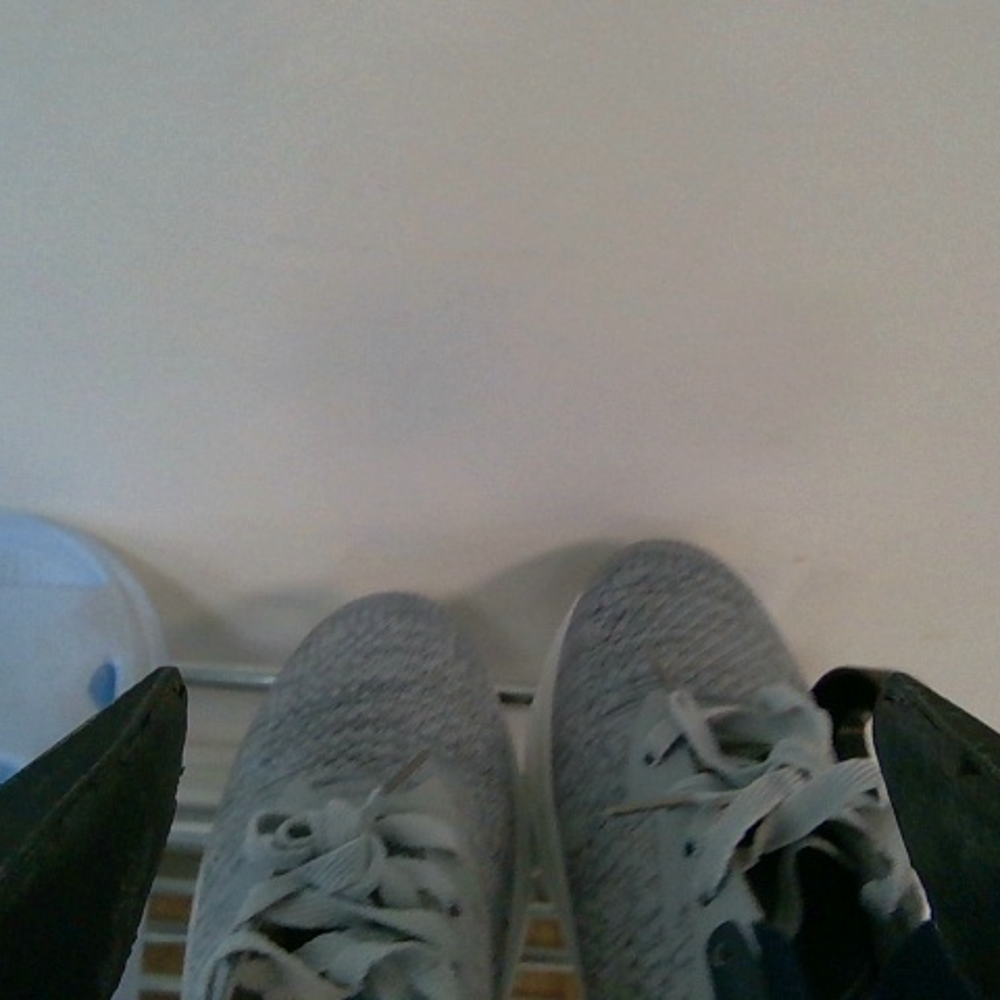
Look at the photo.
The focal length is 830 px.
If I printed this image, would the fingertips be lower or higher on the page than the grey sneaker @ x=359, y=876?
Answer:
higher
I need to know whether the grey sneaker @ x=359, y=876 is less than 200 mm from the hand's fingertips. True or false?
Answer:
true
